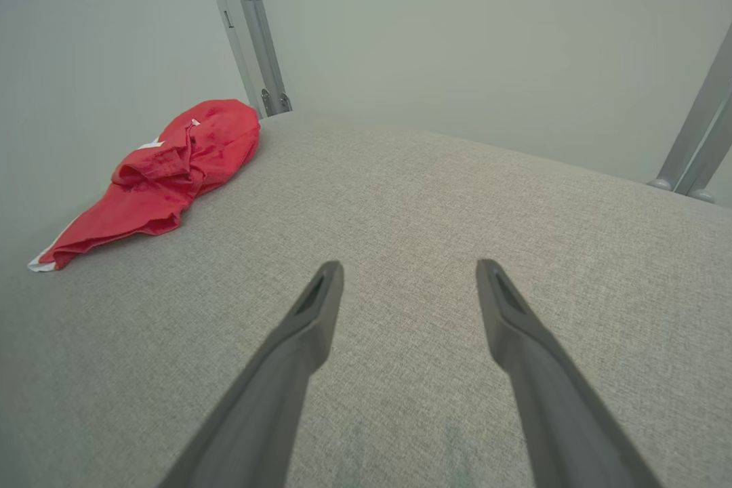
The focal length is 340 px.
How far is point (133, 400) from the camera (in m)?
0.200
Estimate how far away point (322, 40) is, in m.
0.808
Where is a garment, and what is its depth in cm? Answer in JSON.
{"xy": [160, 175], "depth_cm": 30.6}
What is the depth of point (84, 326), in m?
0.244
